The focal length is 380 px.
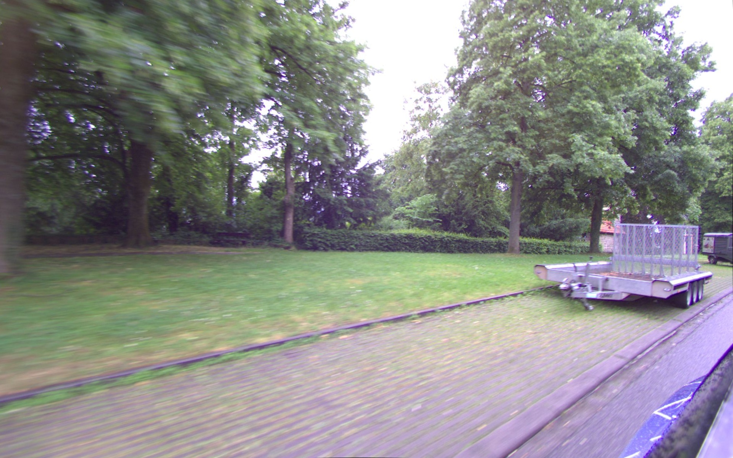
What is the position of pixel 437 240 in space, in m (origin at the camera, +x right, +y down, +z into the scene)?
(4.84, 0.96, 24.09)

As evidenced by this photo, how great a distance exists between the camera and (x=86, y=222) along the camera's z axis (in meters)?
17.9

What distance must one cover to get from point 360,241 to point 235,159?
32.5 ft

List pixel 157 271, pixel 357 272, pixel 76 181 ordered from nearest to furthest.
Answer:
pixel 157 271, pixel 357 272, pixel 76 181

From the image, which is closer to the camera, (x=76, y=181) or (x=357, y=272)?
(x=357, y=272)

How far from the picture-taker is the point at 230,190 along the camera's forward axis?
22862 millimetres

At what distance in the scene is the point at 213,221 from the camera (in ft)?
65.1

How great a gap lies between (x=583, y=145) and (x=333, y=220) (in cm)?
1186

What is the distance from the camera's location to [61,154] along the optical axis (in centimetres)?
1511

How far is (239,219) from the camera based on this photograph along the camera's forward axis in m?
21.2

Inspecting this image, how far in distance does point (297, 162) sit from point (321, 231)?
13.5 feet

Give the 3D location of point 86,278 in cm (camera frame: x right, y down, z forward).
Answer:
(-433, 82, 597)

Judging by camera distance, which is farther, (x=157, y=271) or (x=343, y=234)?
(x=343, y=234)

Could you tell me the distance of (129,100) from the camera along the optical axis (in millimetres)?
3536

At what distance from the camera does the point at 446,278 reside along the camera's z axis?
27.9 ft

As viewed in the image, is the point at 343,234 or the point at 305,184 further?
the point at 305,184

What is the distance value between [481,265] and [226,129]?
8.10 m

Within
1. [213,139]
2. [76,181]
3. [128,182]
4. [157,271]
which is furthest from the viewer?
[213,139]

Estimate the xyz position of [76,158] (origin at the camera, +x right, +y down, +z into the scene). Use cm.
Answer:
(-1047, -234, 1393)

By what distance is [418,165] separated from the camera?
29.1 metres

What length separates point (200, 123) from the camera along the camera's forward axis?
5.41m

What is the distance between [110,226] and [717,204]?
165 ft

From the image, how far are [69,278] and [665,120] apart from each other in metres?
21.5
